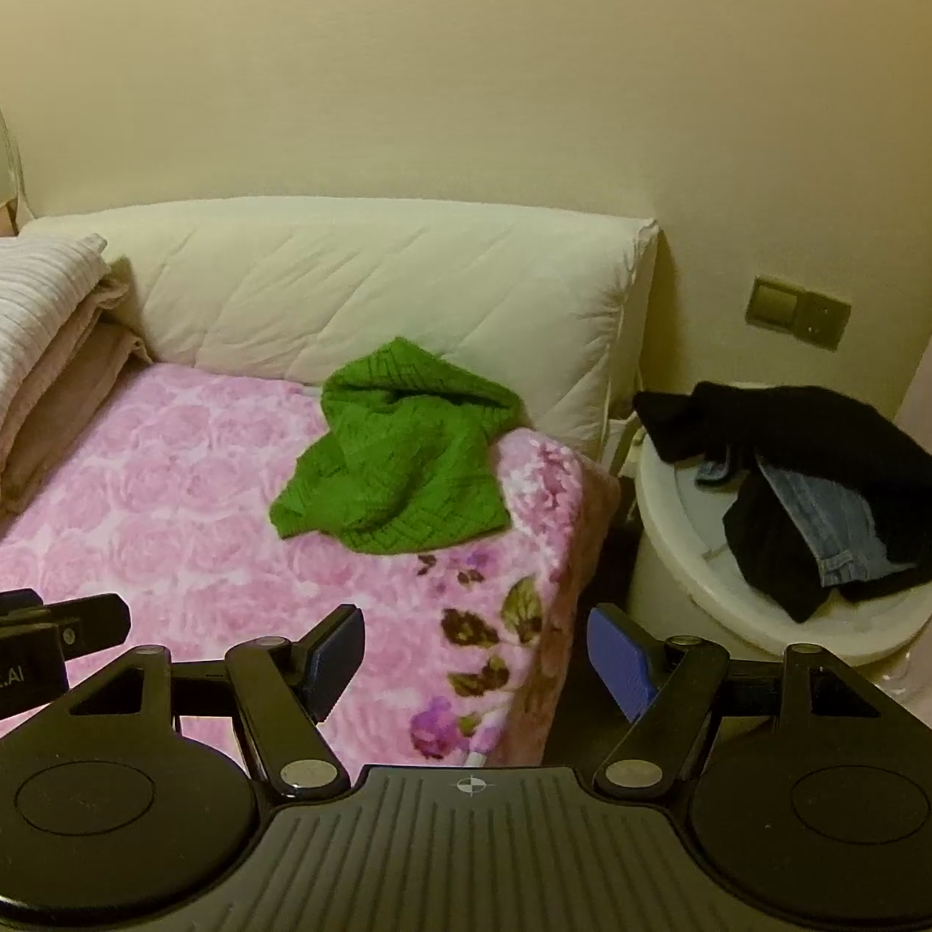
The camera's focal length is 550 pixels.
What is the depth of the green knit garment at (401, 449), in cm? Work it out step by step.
Physical size ≈ 25.8 cm
Edge pixels: (382, 553), (421, 348)
Size in pixels = √((421 - 382)² + (553 - 348)²) = 209 px
Distance from the camera = focal length · physical size / size in pixels = 550 · 25.8 / 209 = 67.9 cm
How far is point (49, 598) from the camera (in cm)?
58.8
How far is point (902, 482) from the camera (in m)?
0.508
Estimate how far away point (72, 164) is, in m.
0.869
